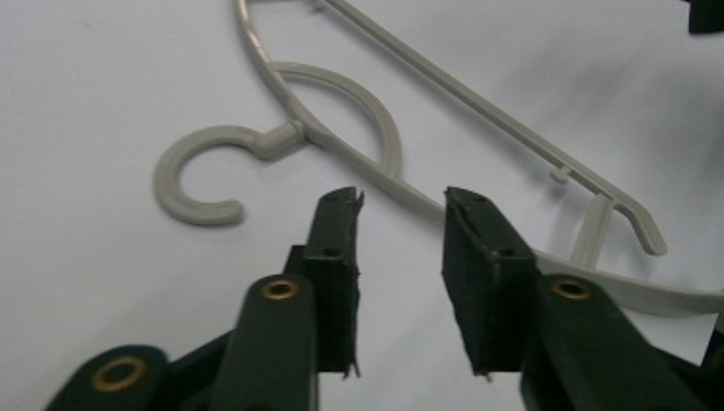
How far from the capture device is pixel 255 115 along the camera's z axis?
25.7cm

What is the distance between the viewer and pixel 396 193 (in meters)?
0.229

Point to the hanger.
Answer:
(277, 139)

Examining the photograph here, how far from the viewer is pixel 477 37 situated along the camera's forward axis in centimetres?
34.1

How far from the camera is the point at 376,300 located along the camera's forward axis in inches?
7.55

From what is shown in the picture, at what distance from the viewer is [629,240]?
9.02 inches

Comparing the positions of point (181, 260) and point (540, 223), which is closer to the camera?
point (181, 260)

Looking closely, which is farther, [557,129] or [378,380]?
[557,129]

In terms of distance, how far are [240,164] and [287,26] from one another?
0.145 metres

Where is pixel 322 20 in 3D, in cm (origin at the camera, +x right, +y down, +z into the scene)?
(-3.1, -14.6, 33.0)

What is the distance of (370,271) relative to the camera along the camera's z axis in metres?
0.200

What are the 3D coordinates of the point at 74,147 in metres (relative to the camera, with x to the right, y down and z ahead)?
(-0.156, -0.032, 0.227)

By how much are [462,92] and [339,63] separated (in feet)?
0.289

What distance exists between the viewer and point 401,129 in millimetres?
263

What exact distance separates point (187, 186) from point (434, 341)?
14.4 centimetres

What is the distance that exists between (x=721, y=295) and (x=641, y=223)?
0.047m

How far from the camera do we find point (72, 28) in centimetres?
29.1
